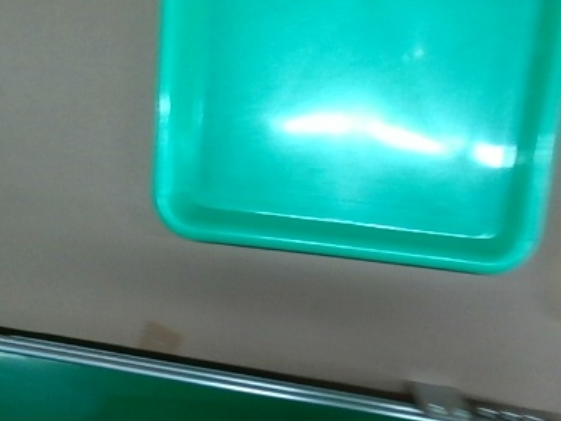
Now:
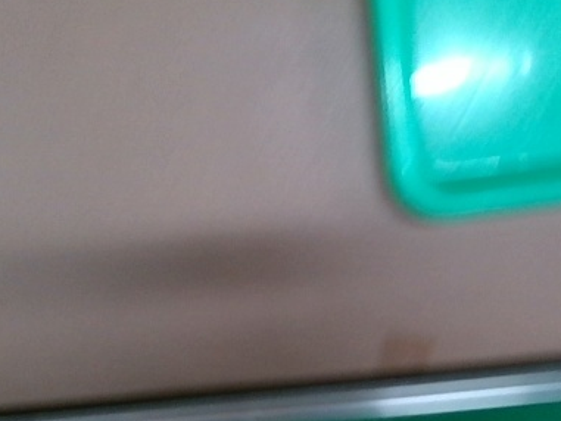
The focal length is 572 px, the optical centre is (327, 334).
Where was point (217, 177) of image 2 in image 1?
[42, 171]
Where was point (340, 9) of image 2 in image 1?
[150, 74]
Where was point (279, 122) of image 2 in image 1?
[93, 143]
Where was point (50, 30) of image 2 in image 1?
out of view
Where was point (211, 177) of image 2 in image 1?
[38, 170]
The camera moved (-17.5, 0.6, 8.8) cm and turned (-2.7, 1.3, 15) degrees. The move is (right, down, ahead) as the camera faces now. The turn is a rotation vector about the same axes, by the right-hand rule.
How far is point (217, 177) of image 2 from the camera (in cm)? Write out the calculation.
Match in image 1: (42, 171)
Lens distortion: small
Without the rotation = (42, 171) rotated by (2.7, -1.3, -15) degrees = (-15, 223)
Disparity in x = -15 - 217 = -232 px
Pixels from centre = -15 - 327 = -342 px
Depth = (focal length × move right - pixels from centre × move ahead) / disparity = (572 × (-17.5) - (-342) × 8.8) / (-232) = (-10010 - (-3009.6)) / (-232) = -7000.4 / (-232) = 30.2 cm
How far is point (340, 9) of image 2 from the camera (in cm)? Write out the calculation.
Match in image 1: (150, 74)
Lens distortion: small
Without the rotation = (150, 74) rotated by (2.7, -1.3, -15) degrees = (65, 97)
Disparity in x = 65 - 340 = -275 px
Pixels from centre = 65 - 327 = -262 px
Depth = (focal length × move right - pixels from centre × move ahead) / disparity = (572 × (-17.5) - (-262) × 8.8) / (-275) = (-10010 - (-2305.6)) / (-275) = -7704.4 / (-275) = 28.0 cm
